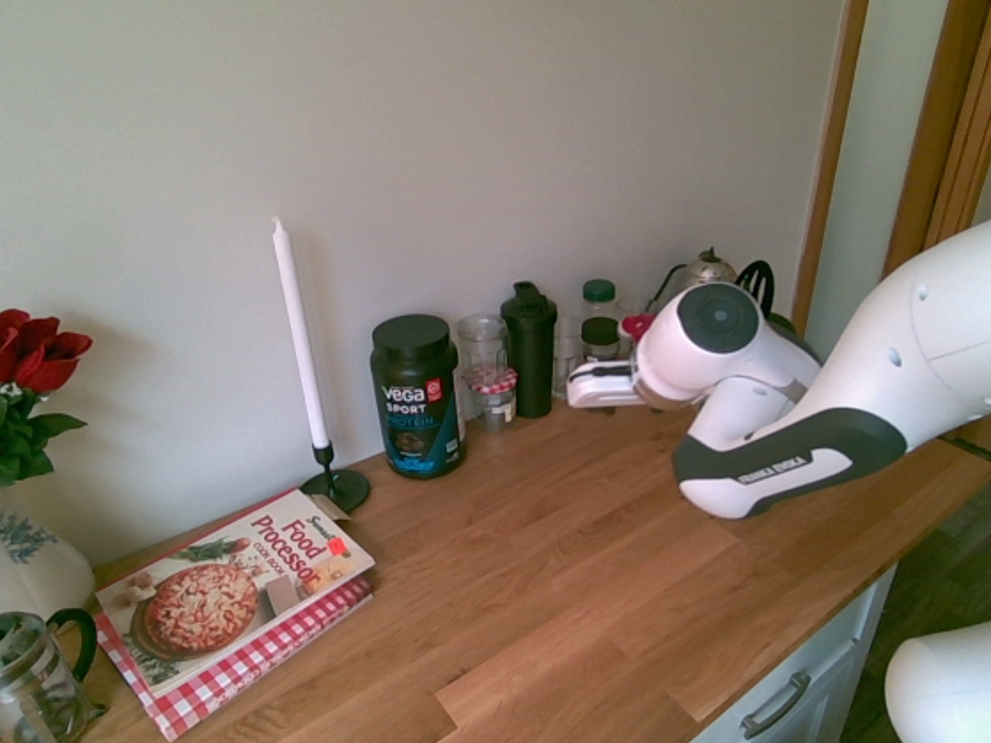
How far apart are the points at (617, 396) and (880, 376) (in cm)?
32.5
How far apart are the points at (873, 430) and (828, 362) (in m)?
0.138
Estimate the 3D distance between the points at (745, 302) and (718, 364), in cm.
5.8
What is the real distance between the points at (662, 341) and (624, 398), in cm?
16.6
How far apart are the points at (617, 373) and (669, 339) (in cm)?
13.0
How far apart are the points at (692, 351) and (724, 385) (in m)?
0.151
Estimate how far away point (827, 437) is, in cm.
55.6
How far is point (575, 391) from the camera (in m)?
0.786
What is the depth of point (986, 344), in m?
0.452
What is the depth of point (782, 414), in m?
0.622
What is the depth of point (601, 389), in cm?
76.3
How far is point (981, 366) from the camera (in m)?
0.462
